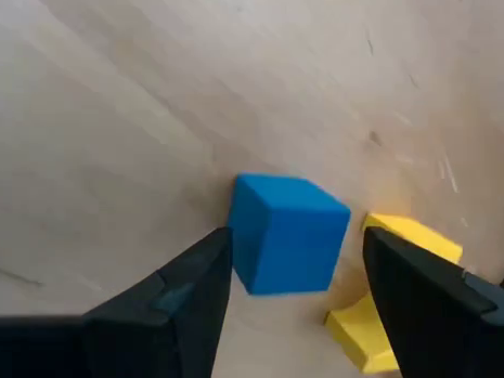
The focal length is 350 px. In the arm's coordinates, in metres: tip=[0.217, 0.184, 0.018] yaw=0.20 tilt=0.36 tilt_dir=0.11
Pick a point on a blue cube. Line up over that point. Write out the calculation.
Blue cube: at (288, 232)
Going straight down, the gripper lands at: (304, 243)
Error right in the image ≈ -0.005 m
Error up in the image ≈ 0.006 m
Image right, in the arm's axes = (cos(yaw), sin(yaw)) = (cos(0.20), sin(0.20)) = (0.980, 0.199)
Image up, in the arm's axes = (-sin(yaw), cos(yaw)) = (-0.199, 0.980)
Move = error right × image right + error up × image up = -0.005 × (0.980, 0.199) + 0.006 × (-0.199, 0.980) = (-0.006, 0.005) m
Goal = tip + move = (0.217, 0.184) + (-0.006, 0.005) = (0.211, 0.189) m
Distance to move = √((-0.006)² + 0.005²) = 0.008 m
Lined up to begin with (within 0.02 m)? 0.008 < 0.02, so yes
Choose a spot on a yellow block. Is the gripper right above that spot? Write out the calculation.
Yellow block: at (364, 330)
Going straight down, the gripper lands at: (304, 243)
Error right in the image ≈ 0.039 m
Error up in the image ≈ -0.062 m
Image right, in the arm's axes = (cos(yaw), sin(yaw)) = (cos(0.20), sin(0.20)) = (0.980, 0.199)
Image up, in the arm's axes = (-sin(yaw), cos(yaw)) = (-0.199, 0.980)
Move = error right × image right + error up × image up = 0.039 × (0.980, 0.199) + (-0.062) × (-0.199, 0.980) = (0.051, -0.053) m
Goal = tip + move = (0.217, 0.184) + (0.051, -0.053) = (0.268, 0.131) m
Distance to move = √(0.051² + (-0.053)²) = 0.074 m
Lined up (within 0.02 m)? 0.074 ≥ 0.02, so no
